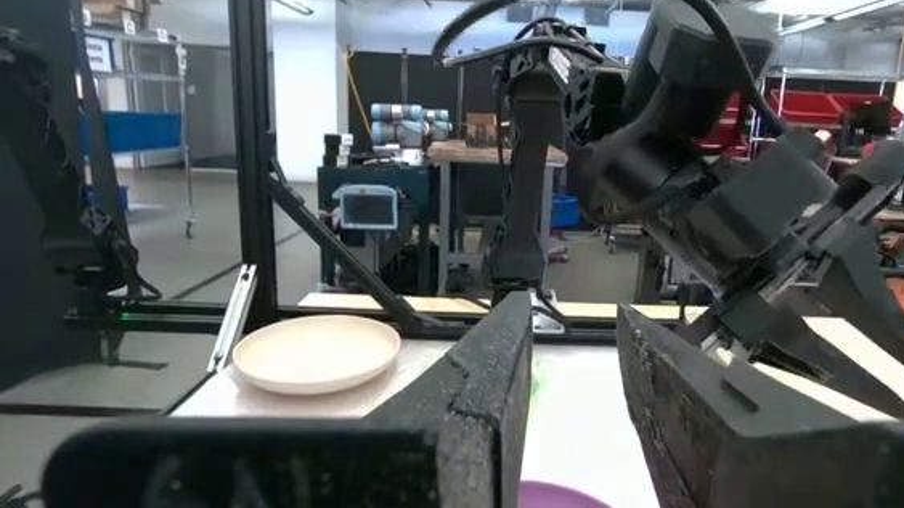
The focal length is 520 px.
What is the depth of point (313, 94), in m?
4.287
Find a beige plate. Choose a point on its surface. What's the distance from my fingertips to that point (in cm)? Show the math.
Where the fingertips would meet: pixel (566, 309), depth ≈ 10.9 cm
Beige plate: pixel (315, 354), depth ≈ 66.1 cm
Forward = object depth - fingertip depth = 66.1 - 10.9 = 55.2 cm
Right of the fingertips ≈ -26.5 cm
Down from the fingertips ≈ 15.1 cm
Distance = sqrt(forward^2 + right^2 + down^2) = sqrt(55.2^2 + (-26.5)^2 + 15.1^2) = 63.1 cm
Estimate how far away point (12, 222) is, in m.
2.026
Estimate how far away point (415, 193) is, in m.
2.614
